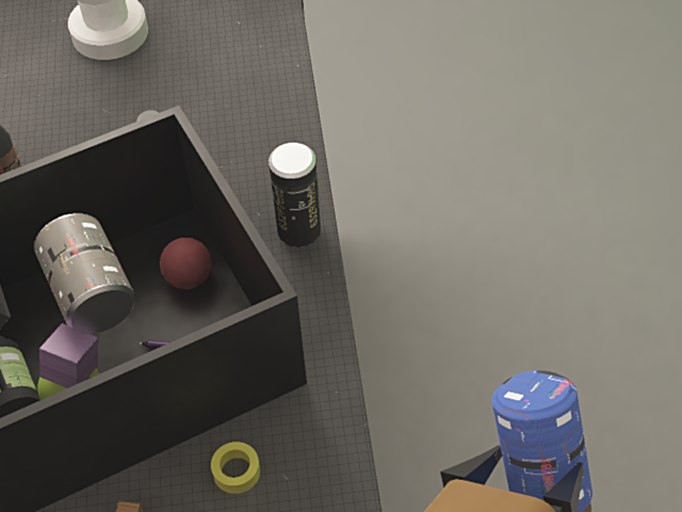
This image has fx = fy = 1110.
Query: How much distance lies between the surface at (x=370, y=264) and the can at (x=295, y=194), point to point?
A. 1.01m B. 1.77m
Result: A
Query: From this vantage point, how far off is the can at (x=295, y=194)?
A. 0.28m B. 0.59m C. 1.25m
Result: C
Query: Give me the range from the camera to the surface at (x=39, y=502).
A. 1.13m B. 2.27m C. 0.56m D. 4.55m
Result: A
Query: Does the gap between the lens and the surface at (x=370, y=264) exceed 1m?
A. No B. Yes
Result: B
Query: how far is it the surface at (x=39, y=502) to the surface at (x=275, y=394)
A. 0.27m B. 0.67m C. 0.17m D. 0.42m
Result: A
